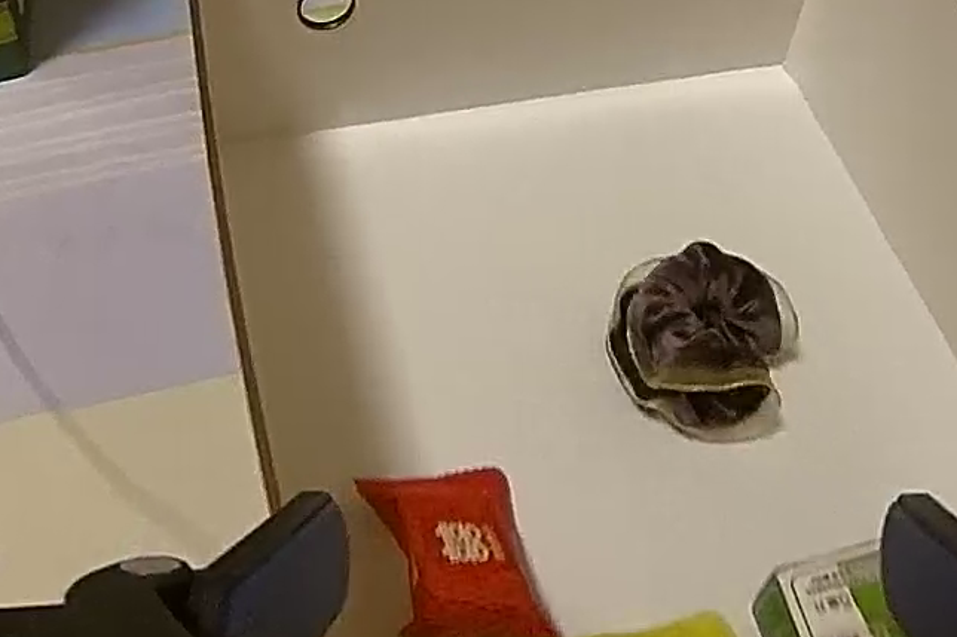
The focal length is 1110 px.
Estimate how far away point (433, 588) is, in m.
0.28
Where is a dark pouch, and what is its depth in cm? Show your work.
Position in the image: (697, 336)
Edge pixels: (663, 422), (737, 255)
Size in pixels = √((737 - 663)² + (422 - 255)²) = 183 px
True size ≈ 5.9 cm
Depth = focal length · true size / size in pixels = 1110 · 5.9 / 183 = 35.8 cm
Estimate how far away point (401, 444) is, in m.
0.34
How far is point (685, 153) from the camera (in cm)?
43.6
